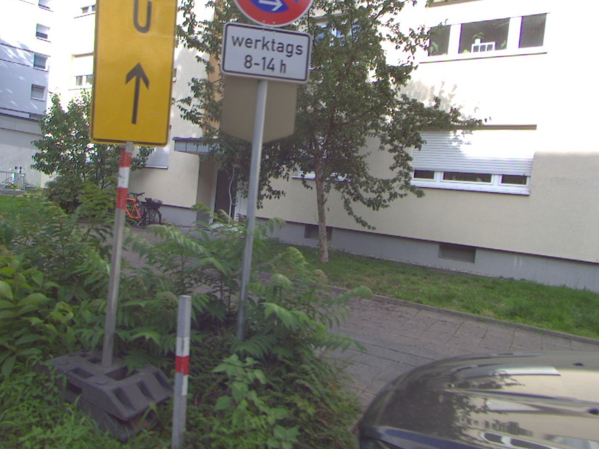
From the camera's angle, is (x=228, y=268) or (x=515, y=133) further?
(x=515, y=133)

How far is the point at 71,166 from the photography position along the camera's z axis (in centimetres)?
1472

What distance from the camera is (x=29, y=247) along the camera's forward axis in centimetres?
394

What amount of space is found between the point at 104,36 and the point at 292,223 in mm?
10616

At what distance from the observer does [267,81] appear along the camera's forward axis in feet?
10.1

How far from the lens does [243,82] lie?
302 cm

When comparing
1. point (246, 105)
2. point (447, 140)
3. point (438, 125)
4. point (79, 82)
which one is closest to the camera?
point (246, 105)

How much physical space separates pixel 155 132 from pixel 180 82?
0.36 meters

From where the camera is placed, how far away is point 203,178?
14391 millimetres

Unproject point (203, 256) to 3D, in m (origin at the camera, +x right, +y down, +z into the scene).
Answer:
(-1.88, 0.60, 8.91)

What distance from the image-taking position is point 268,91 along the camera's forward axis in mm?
3045

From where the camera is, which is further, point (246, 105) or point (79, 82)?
point (79, 82)

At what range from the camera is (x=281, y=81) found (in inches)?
122

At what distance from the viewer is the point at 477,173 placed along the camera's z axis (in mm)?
10942

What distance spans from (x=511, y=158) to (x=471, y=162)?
2.54ft

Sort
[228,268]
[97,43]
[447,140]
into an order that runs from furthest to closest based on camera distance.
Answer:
1. [447,140]
2. [228,268]
3. [97,43]

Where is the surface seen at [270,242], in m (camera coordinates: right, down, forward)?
(-0.78, 0.45, 11.87)

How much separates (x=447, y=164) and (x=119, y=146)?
30.9 ft

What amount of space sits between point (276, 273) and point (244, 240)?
3.61 metres

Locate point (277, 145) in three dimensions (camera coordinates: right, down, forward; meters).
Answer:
(-0.17, -0.56, 3.39)

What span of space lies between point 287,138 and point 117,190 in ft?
43.5

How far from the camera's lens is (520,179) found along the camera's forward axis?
10514mm

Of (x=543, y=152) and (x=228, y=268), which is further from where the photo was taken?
(x=543, y=152)
